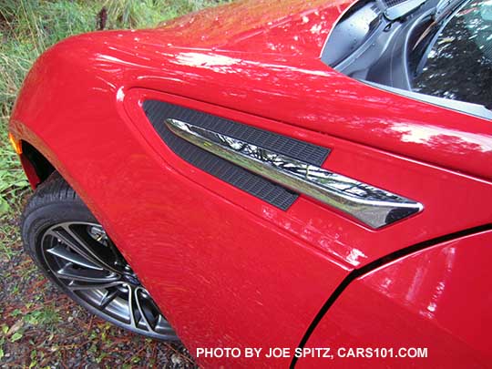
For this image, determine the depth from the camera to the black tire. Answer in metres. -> Roughly 1.44 meters.
